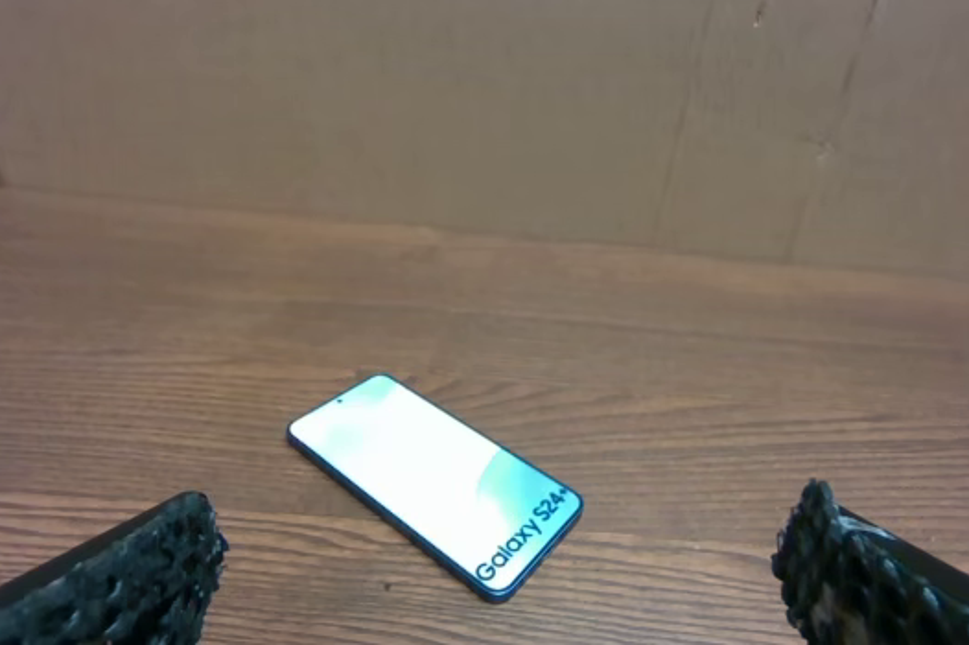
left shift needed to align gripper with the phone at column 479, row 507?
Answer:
Yes
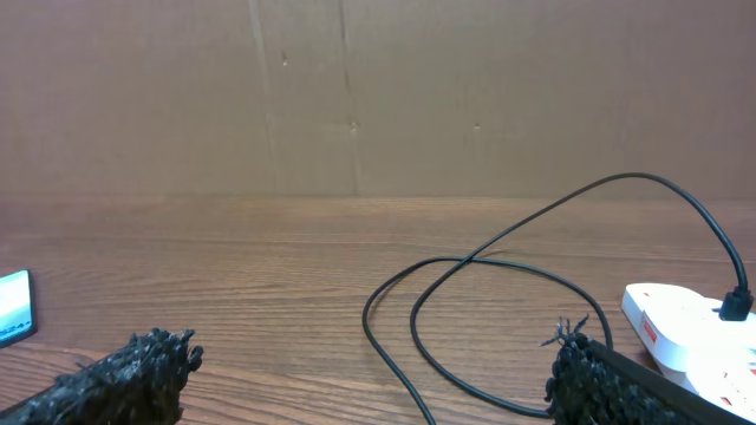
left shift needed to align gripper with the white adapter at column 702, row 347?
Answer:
No
